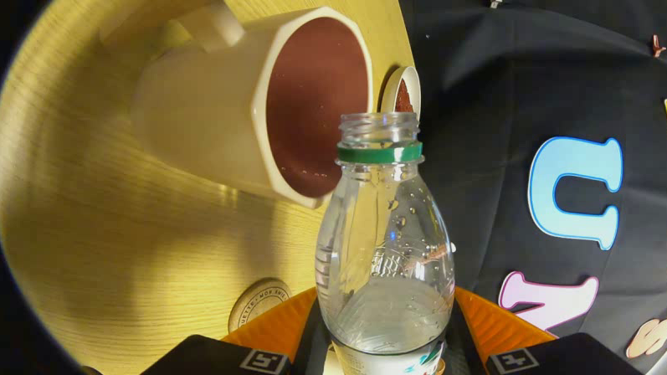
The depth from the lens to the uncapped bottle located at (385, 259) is 9.3 cm.
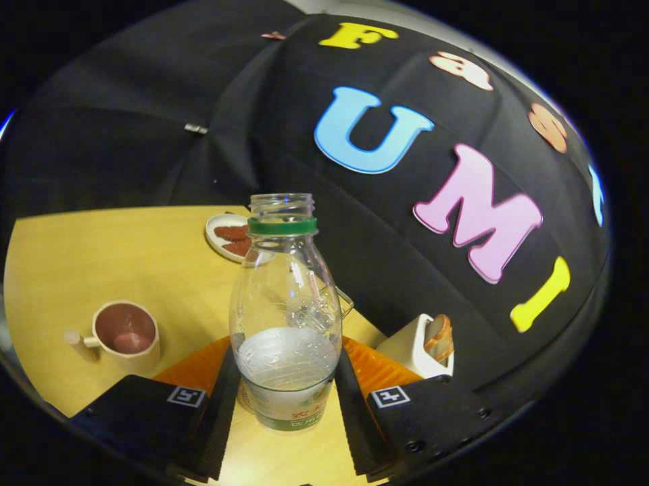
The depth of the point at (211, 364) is 9.0 cm.
